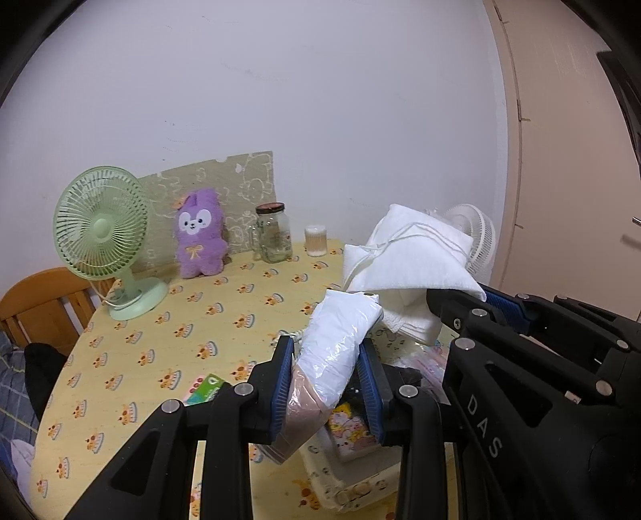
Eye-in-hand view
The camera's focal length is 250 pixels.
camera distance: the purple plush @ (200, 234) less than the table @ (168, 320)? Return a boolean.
false
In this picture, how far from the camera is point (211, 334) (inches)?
14.8 inches
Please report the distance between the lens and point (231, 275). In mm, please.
564 millimeters
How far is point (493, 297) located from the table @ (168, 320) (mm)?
498 millimeters
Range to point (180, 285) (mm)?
533 millimeters
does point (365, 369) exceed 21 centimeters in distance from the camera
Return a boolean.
false
